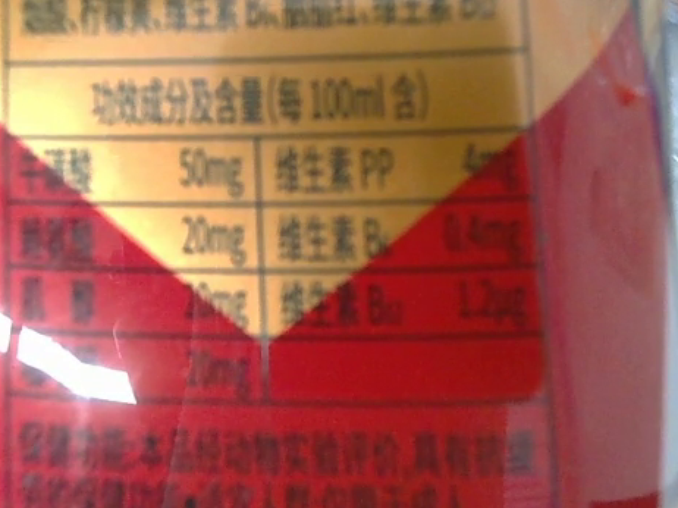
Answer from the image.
**Need depth of the red-labelled bottle near 263,232 from the camera. In cm, please. No need to be exact. Just the number.**
5

**Is the gap between the camera and pixel 558,367 smaller than 10 centimetres? Yes or no?**
yes

**Depth estimate for pixel 91,444, please. In cm, please. No need to be exact. Just the number.**
5

**In this picture, how far from the camera is pixel 552,69? In cm, please. No need to be exact. Just the number.**
6

